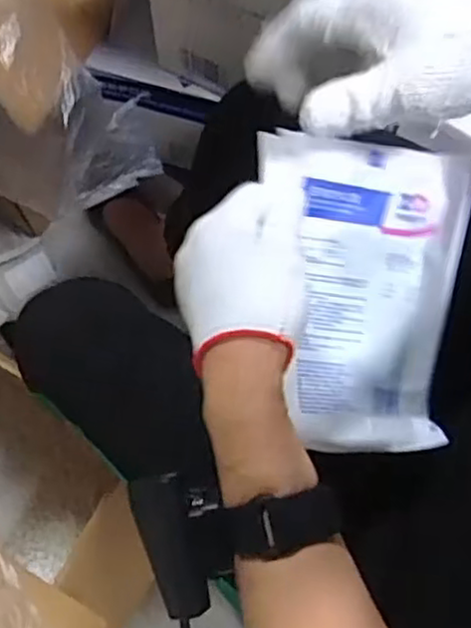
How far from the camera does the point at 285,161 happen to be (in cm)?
42.0

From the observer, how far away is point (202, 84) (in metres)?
0.77

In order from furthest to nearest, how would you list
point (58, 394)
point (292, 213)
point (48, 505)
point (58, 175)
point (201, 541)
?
1. point (48, 505)
2. point (58, 175)
3. point (58, 394)
4. point (292, 213)
5. point (201, 541)

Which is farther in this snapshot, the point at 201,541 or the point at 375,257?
the point at 375,257

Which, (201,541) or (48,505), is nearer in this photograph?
(201,541)

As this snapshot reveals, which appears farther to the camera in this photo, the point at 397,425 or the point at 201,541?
the point at 397,425

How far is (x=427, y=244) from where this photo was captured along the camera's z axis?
460 millimetres

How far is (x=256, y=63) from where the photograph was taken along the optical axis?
0.45 meters

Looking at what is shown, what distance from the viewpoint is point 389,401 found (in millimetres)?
464

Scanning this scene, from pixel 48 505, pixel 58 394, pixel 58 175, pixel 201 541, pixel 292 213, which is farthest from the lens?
pixel 48 505

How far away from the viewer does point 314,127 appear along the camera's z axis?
0.39m

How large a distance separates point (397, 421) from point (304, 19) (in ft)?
0.82

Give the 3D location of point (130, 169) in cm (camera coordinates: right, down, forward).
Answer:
(-12.3, -16.5, 82.5)

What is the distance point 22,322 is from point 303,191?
301 millimetres

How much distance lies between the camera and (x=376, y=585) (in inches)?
19.44

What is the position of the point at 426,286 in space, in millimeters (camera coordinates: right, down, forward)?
(123, -16, 463)

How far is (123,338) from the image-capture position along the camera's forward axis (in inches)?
23.32

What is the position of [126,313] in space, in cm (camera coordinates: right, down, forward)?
(-9.5, 0.1, 60.3)

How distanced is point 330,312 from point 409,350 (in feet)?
0.20

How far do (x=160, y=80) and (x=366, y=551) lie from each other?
543 mm

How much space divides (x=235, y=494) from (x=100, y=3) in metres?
0.60

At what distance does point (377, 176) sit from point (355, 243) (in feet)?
0.14

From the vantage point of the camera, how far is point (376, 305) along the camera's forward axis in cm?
45.5
